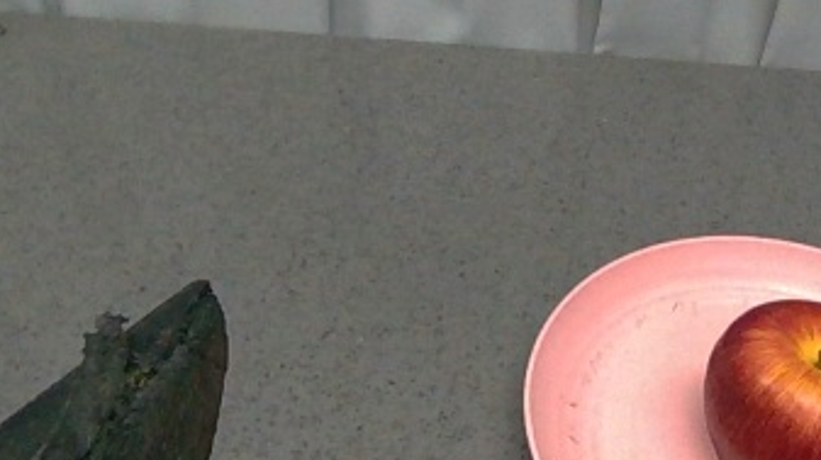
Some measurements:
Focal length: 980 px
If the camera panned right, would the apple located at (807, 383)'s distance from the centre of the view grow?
No
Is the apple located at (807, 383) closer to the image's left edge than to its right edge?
No
